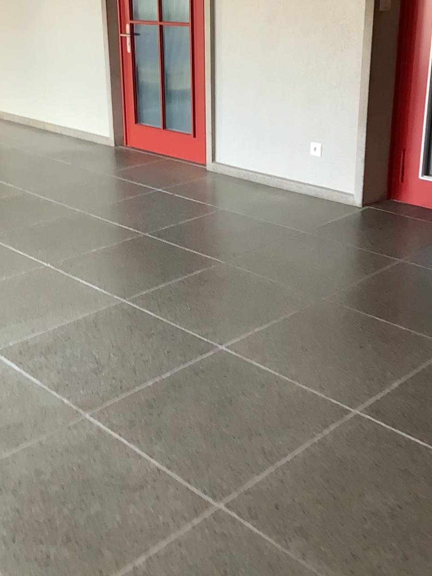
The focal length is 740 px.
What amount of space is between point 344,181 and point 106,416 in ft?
9.39

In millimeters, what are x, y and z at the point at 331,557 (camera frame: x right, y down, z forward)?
(306, 715, 2034)

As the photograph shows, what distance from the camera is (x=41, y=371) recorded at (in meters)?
2.95

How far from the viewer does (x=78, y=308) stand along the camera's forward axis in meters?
3.48

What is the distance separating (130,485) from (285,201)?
2946mm

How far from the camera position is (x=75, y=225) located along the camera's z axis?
14.9 feet

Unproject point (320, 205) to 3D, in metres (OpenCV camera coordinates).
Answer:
(0.69, -0.55, 4.87)

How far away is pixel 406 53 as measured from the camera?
14.8ft

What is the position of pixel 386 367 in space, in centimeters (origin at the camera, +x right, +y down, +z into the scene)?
(67, 31, 296)

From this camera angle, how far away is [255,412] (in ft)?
8.79

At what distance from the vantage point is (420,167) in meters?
4.80

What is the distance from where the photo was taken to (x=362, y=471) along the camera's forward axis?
237cm

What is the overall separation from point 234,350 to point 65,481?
100cm

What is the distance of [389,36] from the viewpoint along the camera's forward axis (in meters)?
4.48

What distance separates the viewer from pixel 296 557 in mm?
2034

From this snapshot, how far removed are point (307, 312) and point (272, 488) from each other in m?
1.27
